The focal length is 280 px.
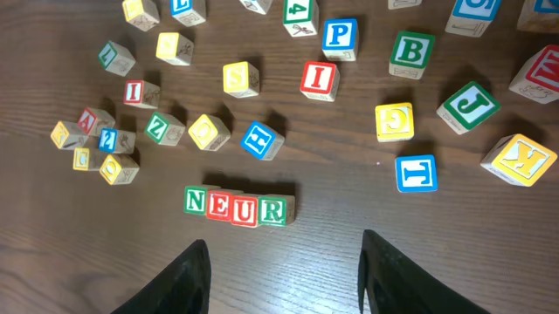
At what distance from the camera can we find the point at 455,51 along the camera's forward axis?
0.848 ft

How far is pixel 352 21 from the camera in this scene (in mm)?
262

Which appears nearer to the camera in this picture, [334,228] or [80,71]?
[334,228]

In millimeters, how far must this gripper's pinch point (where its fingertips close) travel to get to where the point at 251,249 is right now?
239

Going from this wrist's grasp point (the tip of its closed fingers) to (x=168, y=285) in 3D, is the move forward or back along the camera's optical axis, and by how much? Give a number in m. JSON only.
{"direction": "back", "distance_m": 0.029}

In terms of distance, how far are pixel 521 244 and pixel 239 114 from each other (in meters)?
0.29

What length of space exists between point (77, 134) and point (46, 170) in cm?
11.3

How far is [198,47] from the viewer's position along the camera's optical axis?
0.36 meters

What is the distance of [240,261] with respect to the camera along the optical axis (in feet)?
1.07

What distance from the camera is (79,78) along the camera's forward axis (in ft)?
1.43

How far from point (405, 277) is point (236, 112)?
11.57 inches

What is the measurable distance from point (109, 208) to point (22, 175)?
21.0 cm

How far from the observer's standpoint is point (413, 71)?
9.90 inches

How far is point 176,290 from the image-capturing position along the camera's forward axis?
0.07 metres

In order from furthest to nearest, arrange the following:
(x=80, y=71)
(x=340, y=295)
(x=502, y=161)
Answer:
(x=80, y=71) > (x=340, y=295) > (x=502, y=161)

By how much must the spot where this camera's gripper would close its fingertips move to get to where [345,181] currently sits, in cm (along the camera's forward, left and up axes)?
(19.3, -7.0, 0.8)

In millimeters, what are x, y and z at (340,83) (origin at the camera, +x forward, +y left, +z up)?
(295, -66, 75)

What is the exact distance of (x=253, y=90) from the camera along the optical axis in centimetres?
31.2

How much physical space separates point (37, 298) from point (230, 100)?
453 mm

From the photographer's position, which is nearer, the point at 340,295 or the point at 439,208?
the point at 439,208

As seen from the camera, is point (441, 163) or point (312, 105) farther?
point (312, 105)

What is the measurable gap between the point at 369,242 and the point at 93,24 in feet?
1.70

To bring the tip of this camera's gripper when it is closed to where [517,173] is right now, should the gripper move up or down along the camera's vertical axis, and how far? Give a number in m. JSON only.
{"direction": "up", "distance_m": 0.022}

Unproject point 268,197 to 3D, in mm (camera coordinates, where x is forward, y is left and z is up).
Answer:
(285, 8, -42)

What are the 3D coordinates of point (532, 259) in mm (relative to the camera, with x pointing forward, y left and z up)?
(232, -211, -86)

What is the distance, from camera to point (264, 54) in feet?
1.07

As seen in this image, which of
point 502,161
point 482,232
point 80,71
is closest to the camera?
point 502,161
